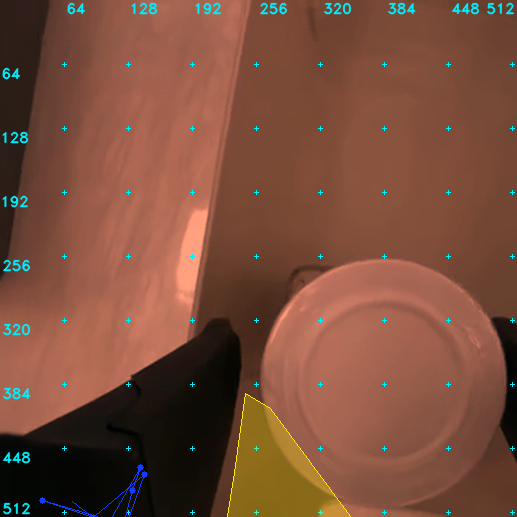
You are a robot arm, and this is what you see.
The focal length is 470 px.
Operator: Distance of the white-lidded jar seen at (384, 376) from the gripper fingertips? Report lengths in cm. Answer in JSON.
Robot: {"estimate_cm": 3}
